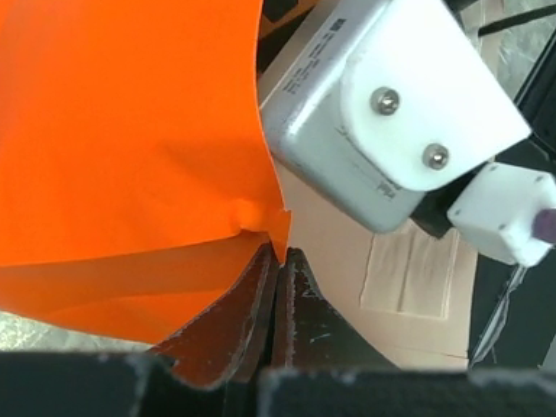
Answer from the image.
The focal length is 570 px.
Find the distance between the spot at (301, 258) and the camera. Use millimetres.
roughly 138 mm

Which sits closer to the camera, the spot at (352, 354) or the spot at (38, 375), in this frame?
the spot at (38, 375)

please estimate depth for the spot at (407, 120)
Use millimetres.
roughly 111 mm

